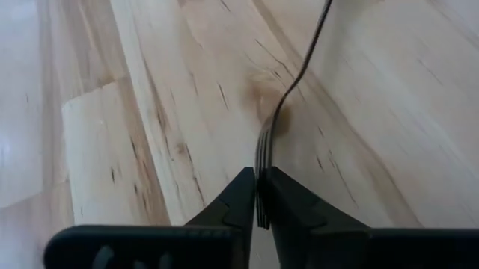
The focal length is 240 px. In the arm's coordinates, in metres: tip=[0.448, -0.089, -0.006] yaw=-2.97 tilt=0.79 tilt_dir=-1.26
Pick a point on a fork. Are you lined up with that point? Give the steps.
Fork: at (265, 145)
Going straight down, the gripper lands at: (263, 179)
Offset right in the picture ≈ 0.002 m
Offset up in the picture ≈ 0.017 m
Picture right, in the arm's axes = (cos(yaw), sin(yaw)) = (cos(-2.97), sin(-2.97)) = (-0.985, -0.171)
Picture up, in the arm's axes = (-sin(yaw), cos(yaw)) = (0.171, -0.985)
Move = offset right · picture right + offset up · picture up = 0.002 · (-0.985, -0.171) + 0.017 · (0.171, -0.985) = (0.001, -0.017) m
Target = tip + move = (0.448, -0.089) + (0.001, -0.017) = (0.449, -0.106) m
Length of the move = √(0.001² + (-0.017)²) = 0.017 m
Lined up (within 0.02 m)? 0.017 < 0.02, so yes
